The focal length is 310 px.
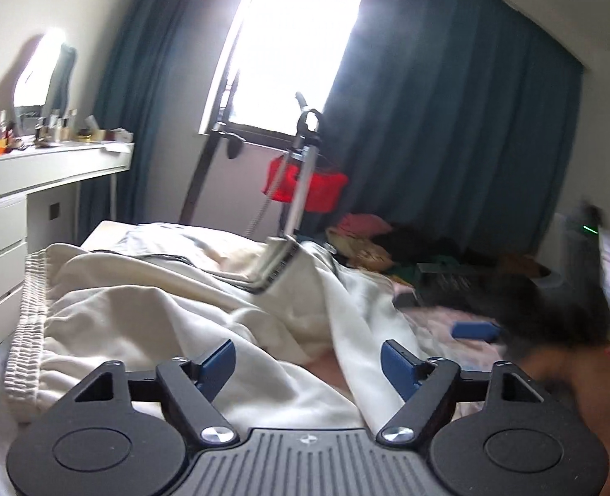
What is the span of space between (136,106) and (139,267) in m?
2.135

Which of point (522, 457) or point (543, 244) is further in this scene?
point (543, 244)

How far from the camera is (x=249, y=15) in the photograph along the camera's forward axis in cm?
173.8

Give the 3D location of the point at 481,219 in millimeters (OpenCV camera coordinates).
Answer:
(1196, -208, 1823)

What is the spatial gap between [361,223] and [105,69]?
2239 millimetres

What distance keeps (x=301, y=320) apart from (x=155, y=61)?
233.3 centimetres

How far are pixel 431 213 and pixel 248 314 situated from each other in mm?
1720

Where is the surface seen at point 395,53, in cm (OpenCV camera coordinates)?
(55.8, -122.9, 157.9)

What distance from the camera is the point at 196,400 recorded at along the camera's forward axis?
7.1cm

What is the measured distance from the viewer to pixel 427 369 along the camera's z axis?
102mm

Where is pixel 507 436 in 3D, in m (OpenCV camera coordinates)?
(0.045, 0.041, 0.047)

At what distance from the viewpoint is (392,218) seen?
187.9 centimetres

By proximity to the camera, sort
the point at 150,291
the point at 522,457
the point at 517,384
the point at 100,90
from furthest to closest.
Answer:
the point at 100,90 → the point at 150,291 → the point at 517,384 → the point at 522,457

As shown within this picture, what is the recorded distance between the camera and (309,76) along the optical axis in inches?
71.92

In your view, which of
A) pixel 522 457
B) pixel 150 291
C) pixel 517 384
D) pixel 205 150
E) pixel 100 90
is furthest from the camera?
pixel 100 90

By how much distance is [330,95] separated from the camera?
1712 millimetres

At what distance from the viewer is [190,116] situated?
1941mm

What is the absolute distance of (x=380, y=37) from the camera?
5.108ft

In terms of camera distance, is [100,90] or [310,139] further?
[100,90]

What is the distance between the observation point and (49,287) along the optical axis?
329mm

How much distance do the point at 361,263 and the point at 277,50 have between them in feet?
5.166

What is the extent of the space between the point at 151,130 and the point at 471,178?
224.2 cm
